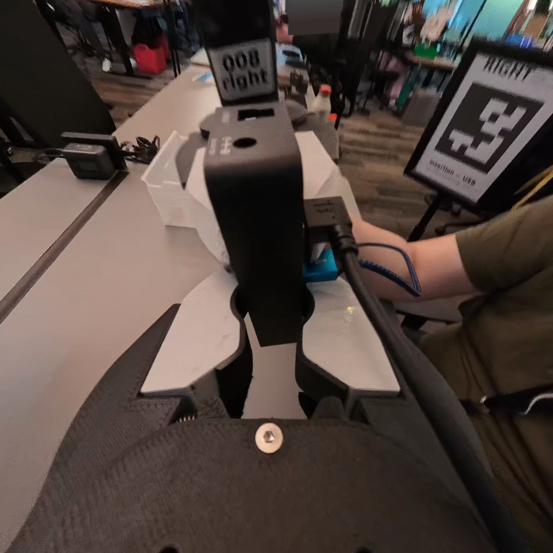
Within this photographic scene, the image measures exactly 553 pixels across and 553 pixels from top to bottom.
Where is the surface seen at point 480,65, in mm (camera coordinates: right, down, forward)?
(456, -471, 519)

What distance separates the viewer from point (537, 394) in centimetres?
27.8

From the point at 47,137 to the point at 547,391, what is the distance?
116.7cm

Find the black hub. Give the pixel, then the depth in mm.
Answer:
(254, 227), 71 mm

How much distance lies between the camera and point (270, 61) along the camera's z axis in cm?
15.3

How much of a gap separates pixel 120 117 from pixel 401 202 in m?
2.901

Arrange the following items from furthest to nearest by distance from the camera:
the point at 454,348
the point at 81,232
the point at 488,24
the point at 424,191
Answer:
the point at 488,24 > the point at 424,191 > the point at 81,232 > the point at 454,348

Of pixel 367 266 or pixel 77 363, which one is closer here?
pixel 367 266

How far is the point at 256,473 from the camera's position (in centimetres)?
4.5

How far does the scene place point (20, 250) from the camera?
384 millimetres

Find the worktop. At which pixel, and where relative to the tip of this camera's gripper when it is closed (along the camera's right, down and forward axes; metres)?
(75, 269), offset (-0.325, -0.002, 0.231)

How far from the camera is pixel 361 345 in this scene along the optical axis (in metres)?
0.075

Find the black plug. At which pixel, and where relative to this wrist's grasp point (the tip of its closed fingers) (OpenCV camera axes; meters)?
[326, 212], offset (0.019, -0.014, -0.058)

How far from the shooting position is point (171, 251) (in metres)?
0.425

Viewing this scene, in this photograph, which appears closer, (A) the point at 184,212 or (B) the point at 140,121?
(A) the point at 184,212

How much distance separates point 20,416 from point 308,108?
4.754 feet

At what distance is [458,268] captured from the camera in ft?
1.049

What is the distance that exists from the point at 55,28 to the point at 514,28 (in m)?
5.910

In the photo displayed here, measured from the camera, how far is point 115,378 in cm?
6.6

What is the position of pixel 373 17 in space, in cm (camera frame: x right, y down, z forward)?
(63.7, -170.6, 153.0)
